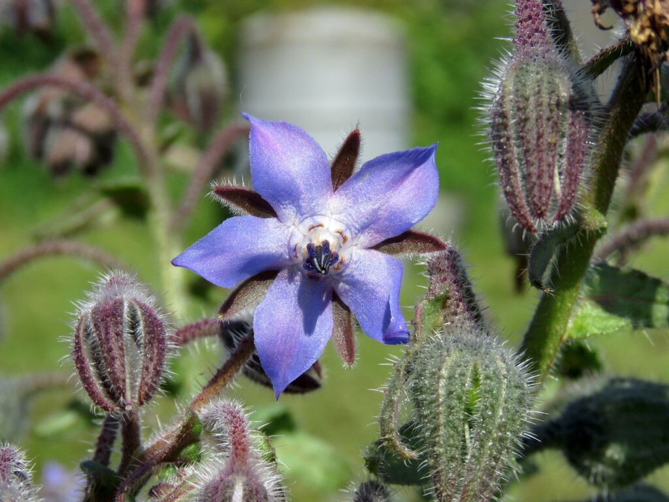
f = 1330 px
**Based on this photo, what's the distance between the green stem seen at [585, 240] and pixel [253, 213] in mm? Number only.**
31

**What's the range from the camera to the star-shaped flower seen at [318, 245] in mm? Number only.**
119

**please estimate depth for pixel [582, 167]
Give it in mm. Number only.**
119

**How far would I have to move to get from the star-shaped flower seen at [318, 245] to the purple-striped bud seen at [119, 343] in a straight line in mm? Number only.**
20

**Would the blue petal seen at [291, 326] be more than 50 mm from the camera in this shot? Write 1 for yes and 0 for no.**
1

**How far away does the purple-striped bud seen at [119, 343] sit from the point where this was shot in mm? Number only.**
120

